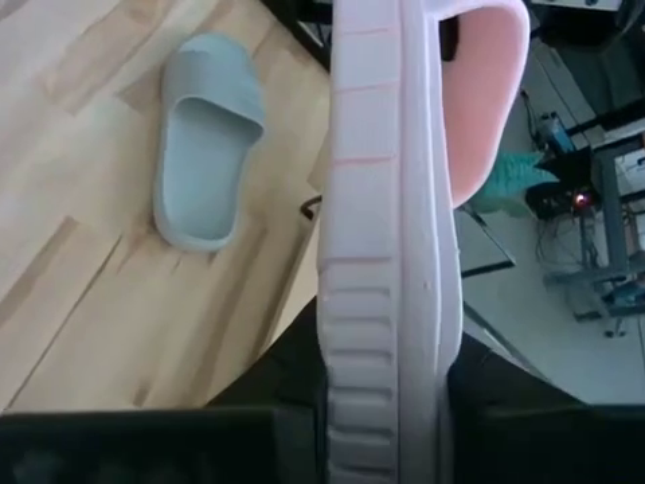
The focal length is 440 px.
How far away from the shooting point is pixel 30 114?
1.220 ft

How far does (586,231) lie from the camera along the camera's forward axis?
3.337 m

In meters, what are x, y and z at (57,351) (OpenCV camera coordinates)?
(-0.203, 0.084, 0.339)

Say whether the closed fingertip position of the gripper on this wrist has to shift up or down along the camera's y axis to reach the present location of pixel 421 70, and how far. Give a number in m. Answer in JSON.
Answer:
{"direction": "up", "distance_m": 0.051}

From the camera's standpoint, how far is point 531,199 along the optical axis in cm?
350.1

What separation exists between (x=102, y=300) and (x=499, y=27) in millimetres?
359

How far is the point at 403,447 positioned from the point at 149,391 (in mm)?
359

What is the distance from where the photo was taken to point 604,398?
11.192 feet

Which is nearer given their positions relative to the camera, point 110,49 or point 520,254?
point 110,49

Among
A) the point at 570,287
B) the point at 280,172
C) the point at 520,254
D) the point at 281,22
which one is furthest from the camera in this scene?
the point at 570,287

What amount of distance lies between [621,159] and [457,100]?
14.039 ft

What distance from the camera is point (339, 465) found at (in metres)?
0.071

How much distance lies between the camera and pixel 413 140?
0.262ft

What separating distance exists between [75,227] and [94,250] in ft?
0.079

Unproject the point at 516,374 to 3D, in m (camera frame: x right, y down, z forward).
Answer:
(0.030, 0.021, 0.068)

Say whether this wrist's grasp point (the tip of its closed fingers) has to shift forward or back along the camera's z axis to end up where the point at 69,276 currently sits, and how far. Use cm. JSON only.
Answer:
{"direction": "forward", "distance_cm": 25.0}

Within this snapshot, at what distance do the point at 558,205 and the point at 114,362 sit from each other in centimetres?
369.8

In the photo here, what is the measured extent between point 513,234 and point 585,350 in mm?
1208

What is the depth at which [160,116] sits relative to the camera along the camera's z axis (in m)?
0.452

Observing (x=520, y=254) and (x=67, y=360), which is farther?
(x=520, y=254)

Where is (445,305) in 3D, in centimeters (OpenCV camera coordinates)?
(2.1, 1.1, 7.3)

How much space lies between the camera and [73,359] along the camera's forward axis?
34.5 centimetres

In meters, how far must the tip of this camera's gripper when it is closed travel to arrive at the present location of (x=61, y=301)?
0.328

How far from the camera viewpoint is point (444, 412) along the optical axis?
0.233 ft

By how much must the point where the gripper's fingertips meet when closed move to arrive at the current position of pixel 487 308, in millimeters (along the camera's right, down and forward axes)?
(972, 380, 2485)

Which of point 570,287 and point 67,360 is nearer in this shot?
point 67,360

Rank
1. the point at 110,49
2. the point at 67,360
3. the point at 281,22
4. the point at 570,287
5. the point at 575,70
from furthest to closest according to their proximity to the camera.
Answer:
the point at 575,70 → the point at 570,287 → the point at 281,22 → the point at 110,49 → the point at 67,360
